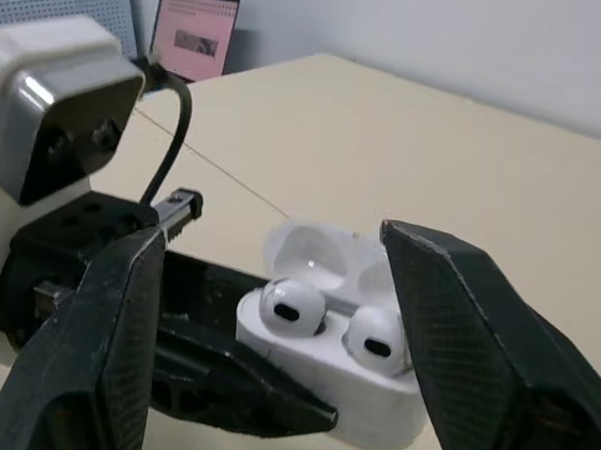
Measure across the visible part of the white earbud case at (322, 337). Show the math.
Actual size ≈ 5.8 cm
Edges: (294, 224), (348, 443)
Apparent size = √((348 - 294)² + (443 - 224)²) = 226 px
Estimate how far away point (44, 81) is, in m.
0.12
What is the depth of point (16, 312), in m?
0.15
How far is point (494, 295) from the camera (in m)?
0.07
